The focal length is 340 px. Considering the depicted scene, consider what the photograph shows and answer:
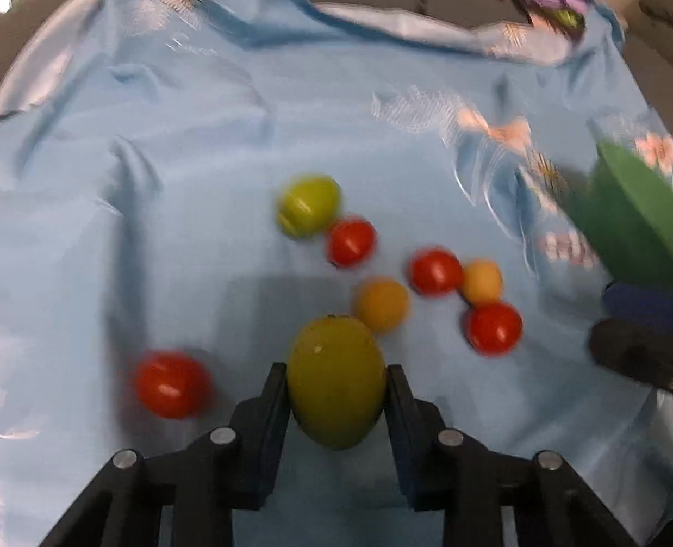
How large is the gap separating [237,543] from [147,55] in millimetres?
479

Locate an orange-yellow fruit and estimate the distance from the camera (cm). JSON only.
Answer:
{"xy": [382, 303], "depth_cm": 14.9}

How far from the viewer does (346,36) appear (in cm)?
42.2

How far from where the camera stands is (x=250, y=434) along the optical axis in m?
0.076

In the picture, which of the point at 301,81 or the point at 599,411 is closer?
the point at 599,411

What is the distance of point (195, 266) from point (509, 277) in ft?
0.612

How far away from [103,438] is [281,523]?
7.5cm

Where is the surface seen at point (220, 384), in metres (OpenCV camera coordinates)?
(-0.051, 0.048, 0.133)

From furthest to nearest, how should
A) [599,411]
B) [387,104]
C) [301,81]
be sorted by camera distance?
[301,81] → [387,104] → [599,411]

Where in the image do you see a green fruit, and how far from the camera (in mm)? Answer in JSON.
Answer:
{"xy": [336, 384], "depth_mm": 94}

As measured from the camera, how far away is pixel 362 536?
100 millimetres

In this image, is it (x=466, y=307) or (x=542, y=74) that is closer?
(x=466, y=307)

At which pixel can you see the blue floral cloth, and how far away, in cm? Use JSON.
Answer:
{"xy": [178, 163], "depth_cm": 20.3}

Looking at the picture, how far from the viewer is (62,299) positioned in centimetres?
12.9

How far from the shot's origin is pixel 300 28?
1.262 feet

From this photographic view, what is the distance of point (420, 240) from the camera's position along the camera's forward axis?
20.0 centimetres

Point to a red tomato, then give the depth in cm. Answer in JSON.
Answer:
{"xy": [172, 384], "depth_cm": 10.8}

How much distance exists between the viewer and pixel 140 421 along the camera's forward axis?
0.104 meters

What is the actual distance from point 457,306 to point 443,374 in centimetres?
4.2

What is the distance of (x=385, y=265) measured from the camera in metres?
0.184

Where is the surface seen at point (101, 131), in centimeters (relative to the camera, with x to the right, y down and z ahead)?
(-20.8, -12.9, 22.2)
